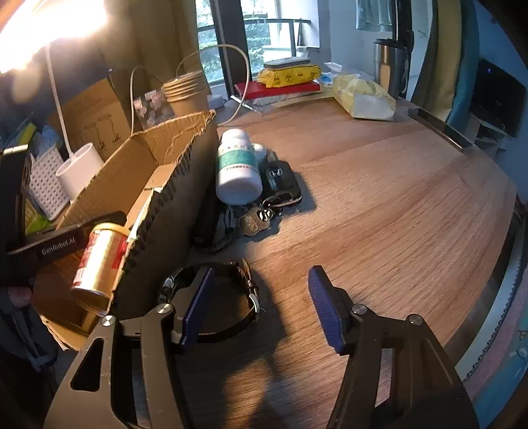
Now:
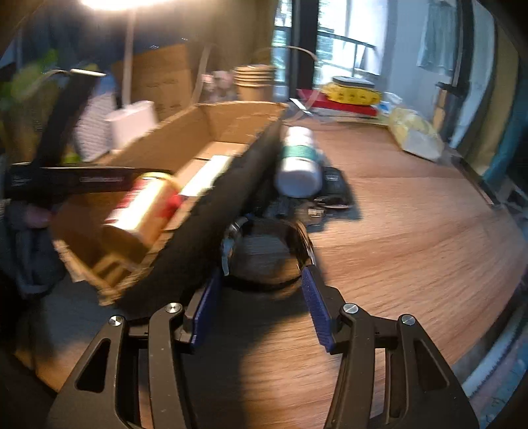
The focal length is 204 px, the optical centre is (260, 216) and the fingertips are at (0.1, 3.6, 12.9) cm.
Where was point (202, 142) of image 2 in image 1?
[148, 169]
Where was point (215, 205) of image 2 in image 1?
[159, 242]
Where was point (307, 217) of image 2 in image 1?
[255, 225]
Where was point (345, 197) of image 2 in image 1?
[293, 190]
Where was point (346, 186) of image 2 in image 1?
[296, 176]
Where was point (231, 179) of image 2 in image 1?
[163, 214]
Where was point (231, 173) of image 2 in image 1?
[160, 211]
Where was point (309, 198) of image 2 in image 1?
[256, 201]
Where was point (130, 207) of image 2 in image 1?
[87, 266]
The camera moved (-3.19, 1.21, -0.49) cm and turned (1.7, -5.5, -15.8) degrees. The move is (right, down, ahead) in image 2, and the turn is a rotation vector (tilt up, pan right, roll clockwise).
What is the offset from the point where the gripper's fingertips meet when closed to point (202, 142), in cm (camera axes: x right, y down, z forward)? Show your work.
In image 1: (148, 169)
Lens distortion: too large to triangulate
Depth by eye ~ 27.6 cm
Right of the camera ~ -8.5 cm
Down from the camera ~ -10.8 cm
Offset = (right, down, depth) - fingertips = (-8.5, -10.8, 27.6) - (0.1, 3.6, 12.9) = (-8.6, -14.4, 14.7) cm
Between the fingers? no
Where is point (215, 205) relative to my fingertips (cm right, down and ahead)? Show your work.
In image 1: (159, 242)
Lens distortion: too large to triangulate
Depth by eye ~ 12.2 cm
Right of the camera = (x - centre x) * depth / focal length = (215 - 260) * 12.2 / 204 = -2.7 cm
Down from the camera = (y - centre y) * depth / focal length = (205 - 216) * 12.2 / 204 = -0.7 cm
Offset = (right, down, depth) - fingertips = (-2.7, -0.7, 12.2) - (0.1, 3.6, 12.9) = (-2.8, -4.3, -0.7) cm
Between the fingers? no
